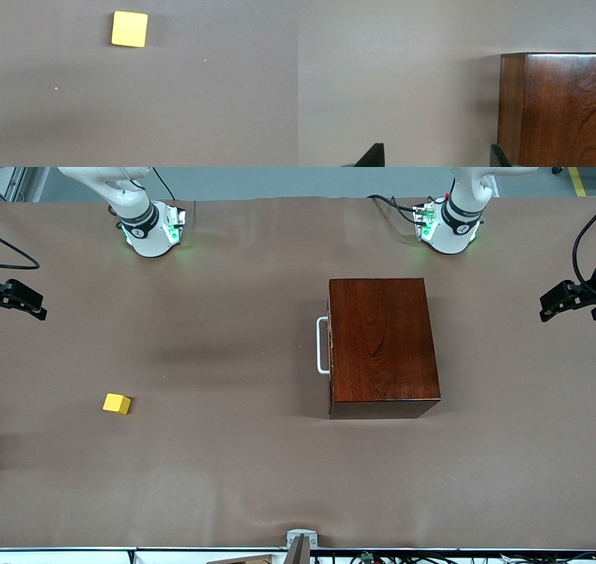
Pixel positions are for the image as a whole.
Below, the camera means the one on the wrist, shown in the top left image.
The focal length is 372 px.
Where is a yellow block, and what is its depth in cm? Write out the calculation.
Position in the image: (130, 27)
Endpoints: (127, 47), (131, 11)
Size in pixels = sqrt((131 - 127)^2 + (47 - 11)^2) = 36 px
True size: about 5.4 cm
Depth = focal length * true size / size in pixels = 372 * 5.4 / 36 = 55.8 cm
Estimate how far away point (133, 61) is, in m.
0.600
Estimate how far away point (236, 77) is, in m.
0.602
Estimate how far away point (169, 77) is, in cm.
60.3
